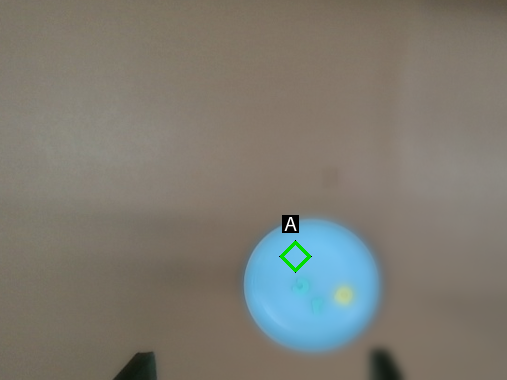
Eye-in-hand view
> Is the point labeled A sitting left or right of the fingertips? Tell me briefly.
In this image, the point labeled A sits on the gripper's right.
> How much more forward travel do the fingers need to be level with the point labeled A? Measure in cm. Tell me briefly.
The axial distance from the jaws to the point labeled A is 38.3 centimetres.
